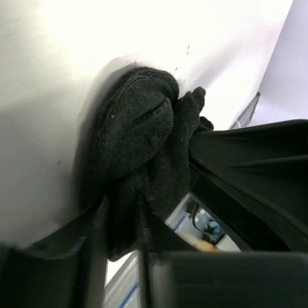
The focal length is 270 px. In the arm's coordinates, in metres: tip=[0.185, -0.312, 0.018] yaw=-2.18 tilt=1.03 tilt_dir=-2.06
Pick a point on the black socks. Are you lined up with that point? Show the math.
Black socks: pixel (138, 134)
Going straight down, the gripper lands at: (104, 188)
Offset right in the image ≈ 0.012 m
Offset up in the image ≈ 0.037 m
Image right, in the arm's axes = (cos(yaw), sin(yaw)) = (cos(-2.18), sin(-2.18)) = (-0.572, -0.820)
Image up, in the arm's axes = (-sin(yaw), cos(yaw)) = (0.820, -0.572)
Move = offset right × image right + offset up × image up = 0.012 × (-0.572, -0.820) + 0.037 × (0.820, -0.572) = (0.023, -0.031) m
Target = tip + move = (0.185, -0.312) + (0.023, -0.031) = (0.208, -0.343) m
Length of the move = √(0.023² + (-0.031)²) = 0.039 m
Lined up (within 0.02 m)? 0.039 ≥ 0.02, so no
